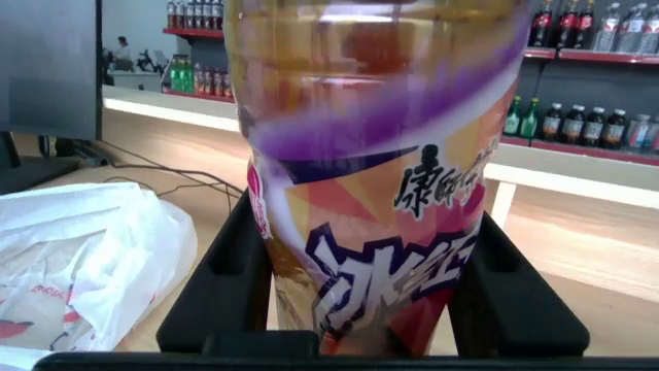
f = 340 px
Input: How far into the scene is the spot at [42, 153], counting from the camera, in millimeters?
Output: 686 mm.
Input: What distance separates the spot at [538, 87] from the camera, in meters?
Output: 1.50 m.
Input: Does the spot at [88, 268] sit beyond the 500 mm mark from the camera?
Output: No.
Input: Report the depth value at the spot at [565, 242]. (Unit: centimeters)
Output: 45 cm.
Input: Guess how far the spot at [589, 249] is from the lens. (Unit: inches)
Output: 18 in.
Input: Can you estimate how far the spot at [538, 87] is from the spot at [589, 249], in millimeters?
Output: 1332 mm.
